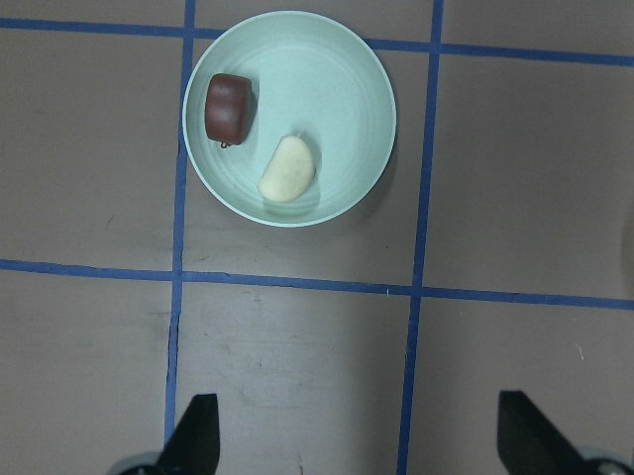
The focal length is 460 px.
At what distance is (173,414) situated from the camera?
1.549ft

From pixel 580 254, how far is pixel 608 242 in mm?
31

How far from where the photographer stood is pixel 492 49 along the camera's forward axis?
0.446m

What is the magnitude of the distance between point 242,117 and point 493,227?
0.876ft

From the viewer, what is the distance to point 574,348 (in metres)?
0.463

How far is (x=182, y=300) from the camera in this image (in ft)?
1.527

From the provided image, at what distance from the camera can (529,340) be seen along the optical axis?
46.4 cm

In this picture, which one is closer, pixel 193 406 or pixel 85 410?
pixel 193 406

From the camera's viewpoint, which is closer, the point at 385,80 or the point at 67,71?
the point at 385,80

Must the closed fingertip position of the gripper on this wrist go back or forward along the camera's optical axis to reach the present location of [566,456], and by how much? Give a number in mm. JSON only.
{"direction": "back", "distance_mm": 50}

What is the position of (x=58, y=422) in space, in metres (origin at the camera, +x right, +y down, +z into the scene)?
(-0.273, 0.193, 0.474)

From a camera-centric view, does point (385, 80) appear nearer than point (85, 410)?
Yes

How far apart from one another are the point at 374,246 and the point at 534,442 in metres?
0.342

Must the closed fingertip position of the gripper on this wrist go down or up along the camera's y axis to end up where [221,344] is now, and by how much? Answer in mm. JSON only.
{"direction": "down", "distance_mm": 52}

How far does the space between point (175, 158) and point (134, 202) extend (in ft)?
0.200

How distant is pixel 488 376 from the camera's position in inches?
18.37

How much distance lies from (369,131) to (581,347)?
12.06 inches

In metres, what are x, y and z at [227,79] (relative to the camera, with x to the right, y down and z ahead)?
(-0.086, -0.143, 0.417)

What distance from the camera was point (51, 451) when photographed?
47.6 cm

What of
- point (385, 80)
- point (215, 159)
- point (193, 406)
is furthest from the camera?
point (215, 159)

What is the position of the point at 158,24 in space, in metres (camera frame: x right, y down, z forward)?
(-0.159, -0.209, 0.449)

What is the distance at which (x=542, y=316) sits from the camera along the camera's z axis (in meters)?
0.462

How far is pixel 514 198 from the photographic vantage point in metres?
0.455

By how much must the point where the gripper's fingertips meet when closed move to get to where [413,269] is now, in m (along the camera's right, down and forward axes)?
(0.081, -0.025, 0.300)

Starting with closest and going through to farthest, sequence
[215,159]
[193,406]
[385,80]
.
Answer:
[193,406] < [385,80] < [215,159]

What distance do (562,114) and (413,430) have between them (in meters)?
0.351

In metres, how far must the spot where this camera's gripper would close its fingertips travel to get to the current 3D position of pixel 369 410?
0.334
